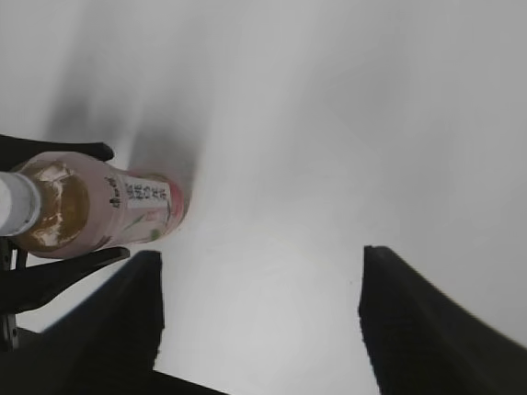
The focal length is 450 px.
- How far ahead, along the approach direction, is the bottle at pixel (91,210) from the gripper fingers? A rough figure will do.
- 0.12 metres.
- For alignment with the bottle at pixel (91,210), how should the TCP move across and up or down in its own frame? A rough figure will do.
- Left: 0.09 metres, then down: 0.04 metres.
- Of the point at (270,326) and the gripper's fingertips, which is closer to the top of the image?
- The gripper's fingertips.
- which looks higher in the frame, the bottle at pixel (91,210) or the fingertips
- The bottle at pixel (91,210).
